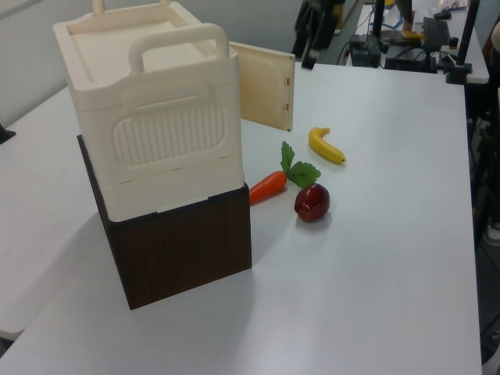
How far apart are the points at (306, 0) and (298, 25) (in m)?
0.047
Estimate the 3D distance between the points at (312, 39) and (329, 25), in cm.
4.1
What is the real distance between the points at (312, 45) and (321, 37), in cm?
2.7
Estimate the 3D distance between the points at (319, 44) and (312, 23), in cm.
4.7
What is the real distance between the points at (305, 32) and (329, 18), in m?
0.120
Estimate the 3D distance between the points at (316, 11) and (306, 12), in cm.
3.1
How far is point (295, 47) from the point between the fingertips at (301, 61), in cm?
4.2
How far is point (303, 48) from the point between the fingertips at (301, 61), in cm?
4.3
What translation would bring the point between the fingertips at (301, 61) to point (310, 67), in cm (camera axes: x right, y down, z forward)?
1.3, 2.1, -3.7
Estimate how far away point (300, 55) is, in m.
0.936
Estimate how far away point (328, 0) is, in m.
0.817
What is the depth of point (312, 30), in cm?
83.7
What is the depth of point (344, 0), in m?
0.834
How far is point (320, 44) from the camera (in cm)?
82.2
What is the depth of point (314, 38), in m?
0.838
